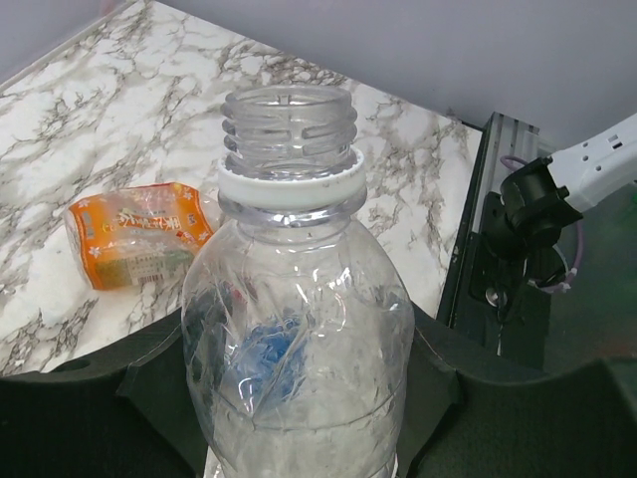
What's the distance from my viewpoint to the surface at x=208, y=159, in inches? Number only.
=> 22.6
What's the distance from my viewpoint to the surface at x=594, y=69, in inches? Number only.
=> 24.7
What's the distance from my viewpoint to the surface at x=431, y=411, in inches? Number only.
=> 3.0
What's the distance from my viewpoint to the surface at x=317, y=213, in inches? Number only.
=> 3.1
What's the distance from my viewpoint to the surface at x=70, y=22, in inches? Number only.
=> 26.2
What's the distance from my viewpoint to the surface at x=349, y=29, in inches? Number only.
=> 28.1
